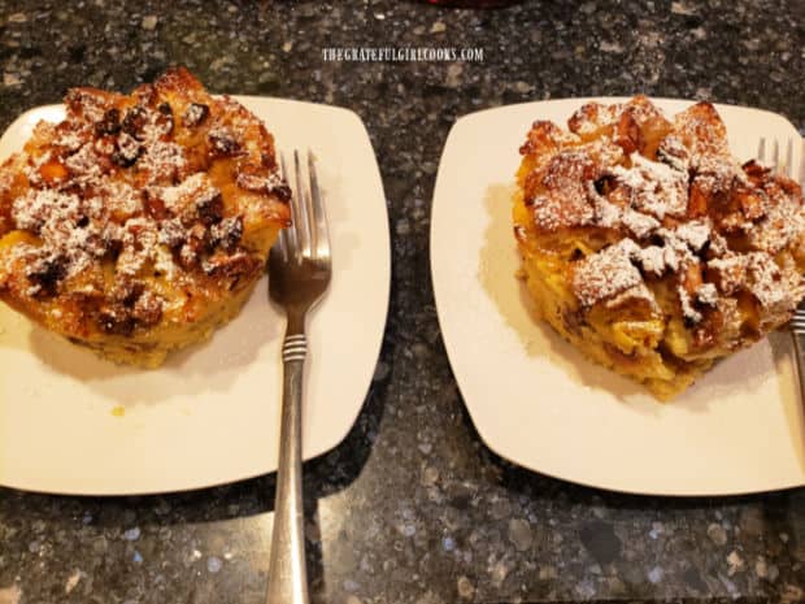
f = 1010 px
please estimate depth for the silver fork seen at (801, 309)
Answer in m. 0.424 m or so.
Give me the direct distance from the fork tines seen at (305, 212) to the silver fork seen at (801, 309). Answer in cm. Just about 21.5 cm.
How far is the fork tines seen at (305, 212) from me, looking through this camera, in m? I'd estimate 0.446 m.
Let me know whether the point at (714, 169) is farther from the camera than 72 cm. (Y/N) N
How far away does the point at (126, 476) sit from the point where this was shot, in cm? 39.4 cm or so.
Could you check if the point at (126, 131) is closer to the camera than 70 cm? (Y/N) Y
